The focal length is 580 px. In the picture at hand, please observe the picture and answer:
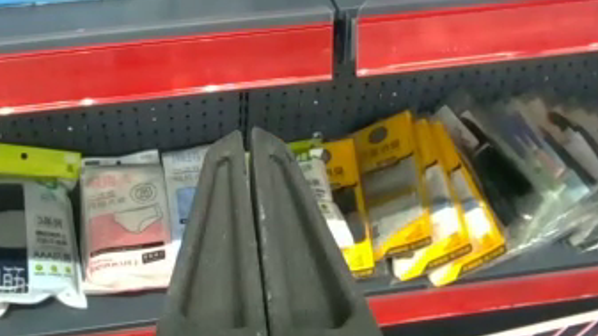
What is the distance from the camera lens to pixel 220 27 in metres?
0.407

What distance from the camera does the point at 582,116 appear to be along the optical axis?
0.979 meters

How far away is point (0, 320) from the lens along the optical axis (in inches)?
26.27

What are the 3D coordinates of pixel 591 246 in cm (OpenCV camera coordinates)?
(39.4, 10.8, 87.0)

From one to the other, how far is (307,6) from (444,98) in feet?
1.795

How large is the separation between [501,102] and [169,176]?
523 millimetres

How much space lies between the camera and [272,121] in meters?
0.862

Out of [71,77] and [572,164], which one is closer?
[71,77]

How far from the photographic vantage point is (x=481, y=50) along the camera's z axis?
486mm

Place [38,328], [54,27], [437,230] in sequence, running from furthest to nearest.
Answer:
1. [437,230]
2. [38,328]
3. [54,27]

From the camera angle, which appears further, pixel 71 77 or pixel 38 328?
pixel 38 328

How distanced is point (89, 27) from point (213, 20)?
0.285 ft

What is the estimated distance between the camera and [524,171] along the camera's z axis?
2.917ft

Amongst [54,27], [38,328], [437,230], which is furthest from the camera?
[437,230]

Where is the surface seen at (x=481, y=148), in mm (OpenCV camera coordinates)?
(262, -28, 907)

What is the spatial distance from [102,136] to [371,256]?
0.409 metres

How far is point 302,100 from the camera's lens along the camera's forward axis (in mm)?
857

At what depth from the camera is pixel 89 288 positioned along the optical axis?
2.290 ft

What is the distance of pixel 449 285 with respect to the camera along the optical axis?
0.836m

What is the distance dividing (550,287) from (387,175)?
0.264 metres

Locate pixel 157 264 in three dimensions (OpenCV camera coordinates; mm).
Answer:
(-180, 123, 721)

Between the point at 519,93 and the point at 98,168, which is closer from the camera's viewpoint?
the point at 98,168

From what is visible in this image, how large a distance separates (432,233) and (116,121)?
0.456m
